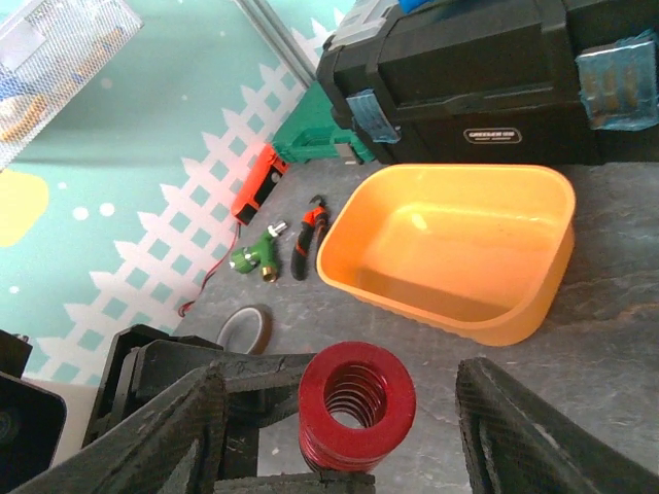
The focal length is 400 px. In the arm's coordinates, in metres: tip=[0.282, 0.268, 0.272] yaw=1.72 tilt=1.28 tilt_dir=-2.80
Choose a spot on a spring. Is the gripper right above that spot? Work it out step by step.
Spring: at (356, 396)
Spot straight below the gripper: (330, 383)
Offset right in the image ≈ 0.000 m
Offset up in the image ≈ 0.000 m
Image right, in the arm's axes = (cos(yaw), sin(yaw)) = (cos(1.72), sin(1.72)) = (-0.149, 0.989)
Image up, in the arm's axes = (-sin(yaw), cos(yaw)) = (-0.989, -0.149)
Move = offset right × image right + offset up × image up = 0.000 × (-0.149, 0.989) + 0.000 × (-0.989, -0.149) = (0.000, 0.000) m
New position = tip + move = (0.282, 0.268) + (0.000, 0.000) = (0.282, 0.268) m
Distance to move = √(0.000² + 0.000²) = 0.000 m
Lined up (within 0.02 m)? 0.000 < 0.02, so yes
